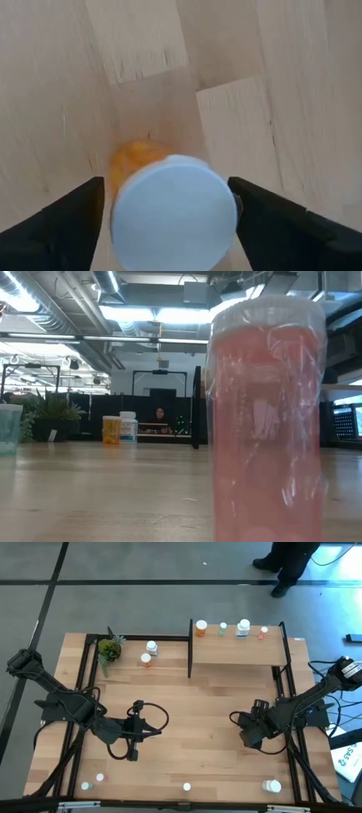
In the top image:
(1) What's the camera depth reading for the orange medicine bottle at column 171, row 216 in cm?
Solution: 8.2
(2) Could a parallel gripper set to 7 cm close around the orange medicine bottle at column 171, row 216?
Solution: Yes
